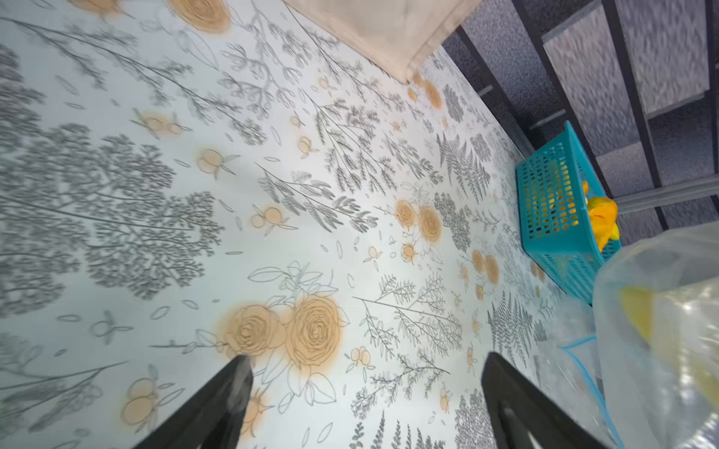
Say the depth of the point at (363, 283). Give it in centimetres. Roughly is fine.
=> About 21cm.
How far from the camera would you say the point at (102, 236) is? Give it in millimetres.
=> About 114mm.
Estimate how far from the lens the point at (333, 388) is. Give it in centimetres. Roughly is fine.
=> About 17cm.
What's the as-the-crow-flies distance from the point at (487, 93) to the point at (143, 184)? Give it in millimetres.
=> About 599mm.
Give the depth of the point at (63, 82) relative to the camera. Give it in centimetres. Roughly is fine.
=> About 12cm.
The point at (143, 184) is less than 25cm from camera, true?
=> Yes.
